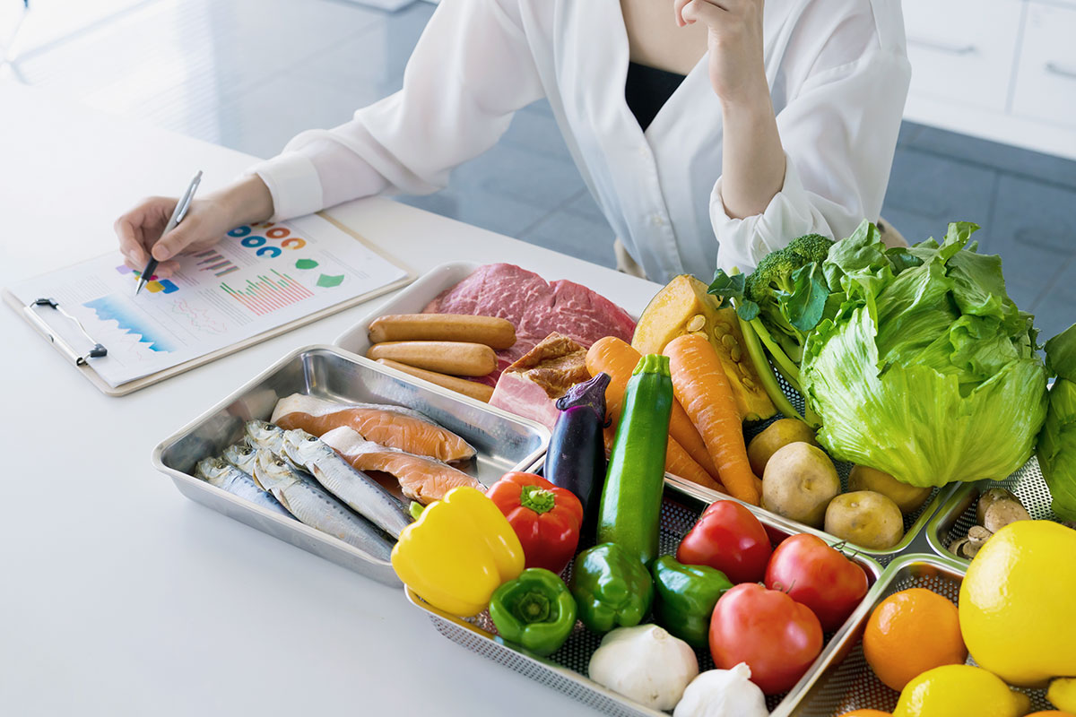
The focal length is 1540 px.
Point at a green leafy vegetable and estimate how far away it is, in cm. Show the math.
Position in the image: (924, 361)
Edge pixels: (849, 238), (993, 478)
Size in pixels = √((993 - 849)² + (478 - 238)²) = 280 px
Physical size ≈ 17.8 cm
Depth = focal length · physical size / size in pixels = 1540 · 17.8 / 280 = 97.9 cm
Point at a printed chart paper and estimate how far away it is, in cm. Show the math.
Position in the image: (212, 292)
Edge pixels: (50, 324), (403, 270)
Size in pixels = √((403 - 50)² + (324 - 270)²) = 357 px
Physical size ≈ 30.9 cm
Depth = focal length · physical size / size in pixels = 1540 · 30.9 / 357 = 133.3 cm
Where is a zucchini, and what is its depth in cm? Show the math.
Position in the image: (638, 462)
Edge pixels: (625, 549), (653, 354)
Size in pixels = √((653 - 625)² + (549 - 354)²) = 197 px
Physical size ≈ 12.9 cm
Depth = focal length · physical size / size in pixels = 1540 · 12.9 / 197 = 100.8 cm
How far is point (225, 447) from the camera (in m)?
1.14
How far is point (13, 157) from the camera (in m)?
1.56
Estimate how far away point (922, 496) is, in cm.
103.1
